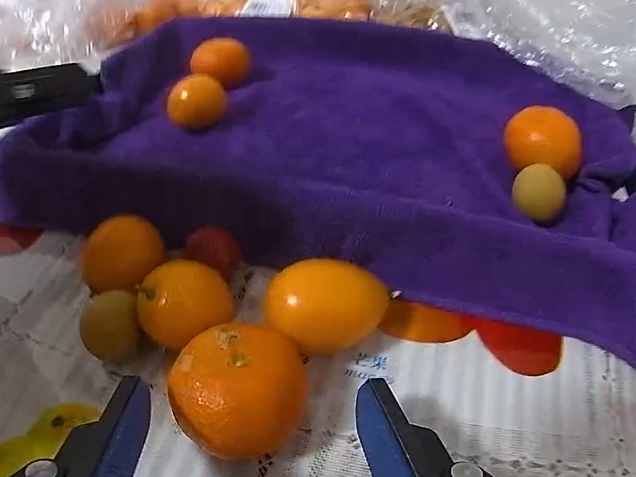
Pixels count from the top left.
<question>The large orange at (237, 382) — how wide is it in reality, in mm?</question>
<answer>39 mm</answer>
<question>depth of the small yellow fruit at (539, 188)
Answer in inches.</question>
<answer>6.4 in</answer>
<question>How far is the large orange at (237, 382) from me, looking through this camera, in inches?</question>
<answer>4.5 in</answer>
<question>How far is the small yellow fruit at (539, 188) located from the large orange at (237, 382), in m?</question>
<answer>0.154 m</answer>
